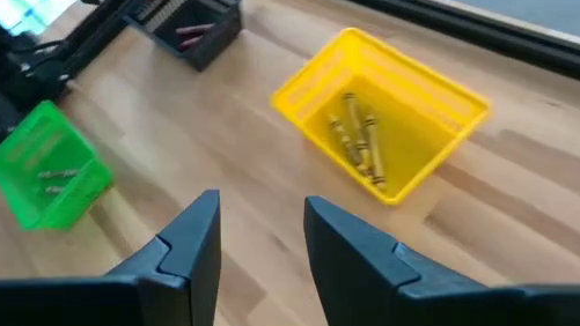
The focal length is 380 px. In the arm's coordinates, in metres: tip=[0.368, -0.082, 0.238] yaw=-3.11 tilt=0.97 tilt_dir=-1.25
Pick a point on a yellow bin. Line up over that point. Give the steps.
Yellow bin: pixel (438, 110)
Going straight down, the gripper lands at: (367, 313)
Offset right in the image ≈ 0.092 m
Offset up in the image ≈ 0.159 m
Image right, in the arm's axes = (cos(yaw), sin(yaw)) = (cos(-3.11), sin(-3.11)) = (-1.000, -0.032)
Image up, in the arm's axes = (-sin(yaw), cos(yaw)) = (0.032, -1.000)
Move = offset right × image right + offset up × image up = 0.092 × (-1.000, -0.032) + 0.159 × (0.032, -1.000) = (-0.087, -0.162) m
Target = tip + move = (0.368, -0.082) + (-0.087, -0.162) = (0.281, -0.244) m
Length of the move = √((-0.087)² + (-0.162)²) = 0.184 m
Lined up to begin with (within 0.02 m)? 0.184 ≥ 0.02, so no
